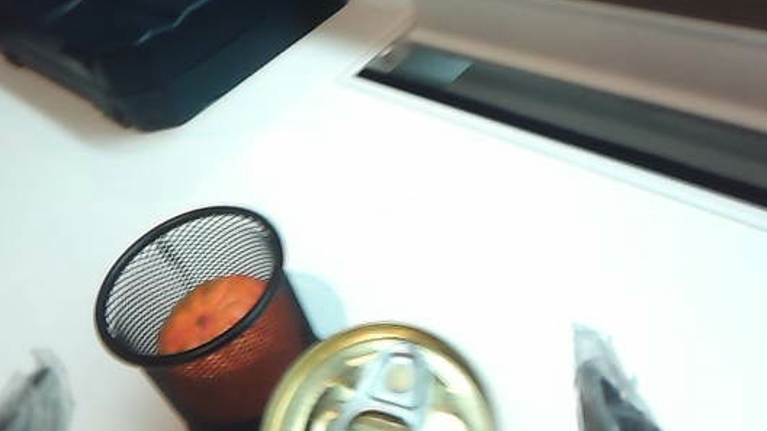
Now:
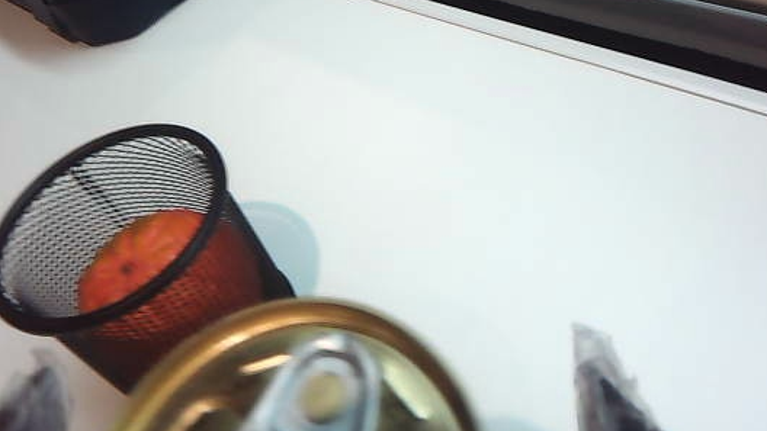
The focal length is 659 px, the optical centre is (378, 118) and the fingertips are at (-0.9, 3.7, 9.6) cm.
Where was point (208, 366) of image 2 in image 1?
[328, 359]
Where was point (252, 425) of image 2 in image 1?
[358, 392]
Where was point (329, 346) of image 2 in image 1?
[398, 350]
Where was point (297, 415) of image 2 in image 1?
[385, 387]
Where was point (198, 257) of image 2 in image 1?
[263, 313]
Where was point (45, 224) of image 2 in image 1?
[134, 284]
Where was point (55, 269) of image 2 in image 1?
[142, 319]
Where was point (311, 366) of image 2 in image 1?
[390, 361]
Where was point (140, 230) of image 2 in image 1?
[209, 291]
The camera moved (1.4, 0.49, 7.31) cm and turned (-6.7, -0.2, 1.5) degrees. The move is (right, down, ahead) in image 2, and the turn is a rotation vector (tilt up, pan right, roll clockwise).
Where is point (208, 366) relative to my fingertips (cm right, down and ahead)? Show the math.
In image 1: (328, 359)
Lens distortion: small
Without the rotation = (328, 359) rotated by (6.7, 0.2, -1.5) degrees = (337, 276)
Shift in x = 337 - 208 = 129 px
Pixels from centre = 337 - 378 = -41 px
Depth = (focal length · move right - pixels from centre · move ahead) / shift = (659 · 1.4 - (-41) · 7.31) / 129 = (922.6 - (-299.71)) / 129 = 1222.31 / 129 = 9.5 cm
Right of the camera = (x - centre x) · depth / focal length = (208 - 378) · 9.5 / 659 = -2.5 cm
Down from the camera = (y - centre y) · depth / focal length = (366 - 118) · 9.5 / 659 = 3.6 cm
Offset = (right, down, depth) - fingertips = (-2.5, 3.6, 9.5) - (-0.9, 3.7, 9.6) = (-1.6, -0.1, -0.1) cm
Would the fingertips close on that exact spot? yes
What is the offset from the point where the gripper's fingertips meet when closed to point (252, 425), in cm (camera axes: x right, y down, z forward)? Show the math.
In image 1: (358, 392)
Lens distortion: small
Without the rotation = (358, 392) rotated by (6.7, 0.2, -1.5) degrees = (367, 306)
Shift in y = 306 - 425 = -119 px
Pixels from centre = 306 - 118 = 188 px
Depth = (focal length · move down - pixels from centre · move ahead) / shift = (659 · 0.49 - 188 · 7.31) / (-119) = (322.91 - 1374.28) / (-119) = -1051.37 / (-119) = 8.8 cm
Right of the camera = (x - centre x) · depth / focal length = (252 - 378) · 8.8 / 659 = -1.7 cm
Down from the camera = (y - centre y) · depth / focal length = (425 - 118) · 8.8 / 659 = 4.1 cm
Offset = (right, down, depth) - fingertips = (-1.7, 4.1, 8.8) - (-0.9, 3.7, 9.6) = (-0.8, 0.4, -0.8) cm
Would the fingertips close on that exact spot? yes
